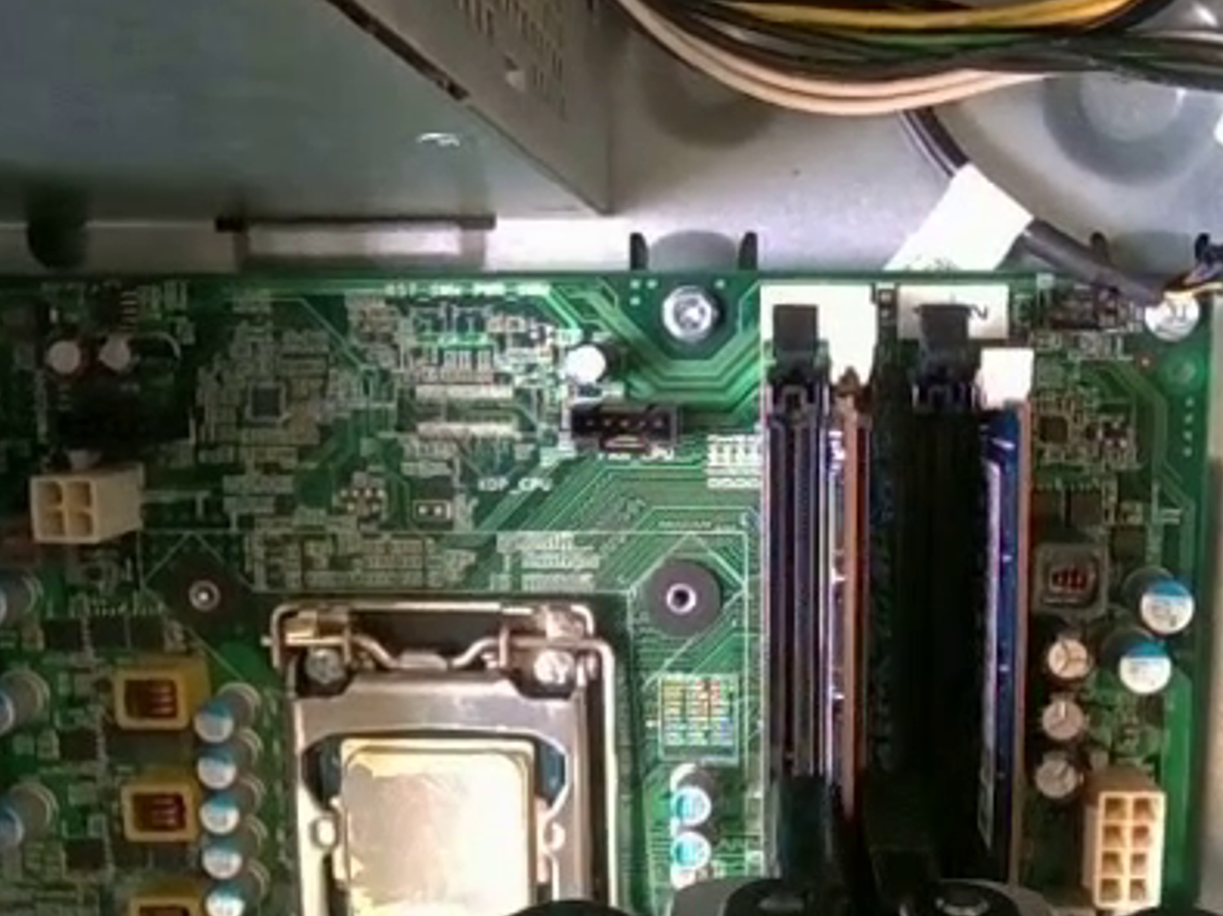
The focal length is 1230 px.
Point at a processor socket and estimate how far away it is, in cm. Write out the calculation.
Position in the image: (451, 721)
Endpoints: (292, 802), (616, 771)
Apparent size = √((616 - 292)² + (802 - 771)²) = 325 px
Physical size ≈ 5.1 cm
Distance from the camera = focal length · physical size / apparent size = 1230 · 5.1 / 325 = 19.3 cm
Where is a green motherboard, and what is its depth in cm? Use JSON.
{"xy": [243, 634], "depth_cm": 19.3}
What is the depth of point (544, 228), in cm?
19.1
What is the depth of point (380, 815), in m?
0.19
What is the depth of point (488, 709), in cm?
18.9
